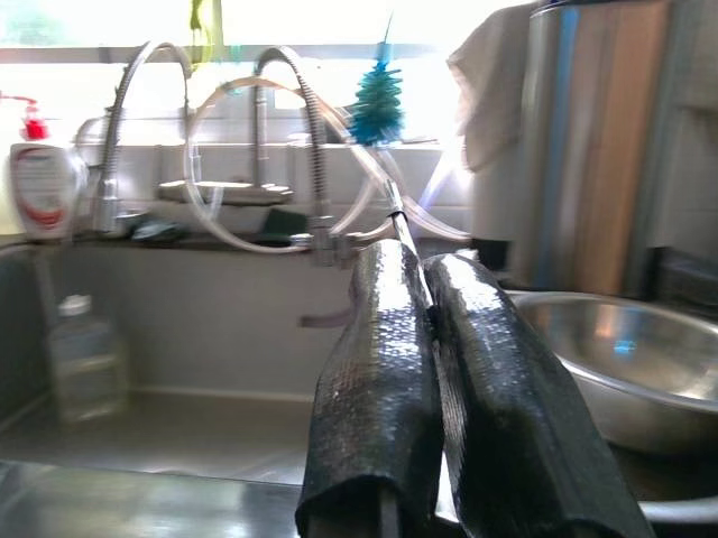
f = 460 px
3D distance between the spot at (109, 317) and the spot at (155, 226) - 6.0 in
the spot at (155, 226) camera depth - 24.6 in
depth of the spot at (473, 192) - 19.2 in
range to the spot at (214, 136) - 24.9 in
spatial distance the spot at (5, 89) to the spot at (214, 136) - 11.9 in
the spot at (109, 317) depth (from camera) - 25.5 in
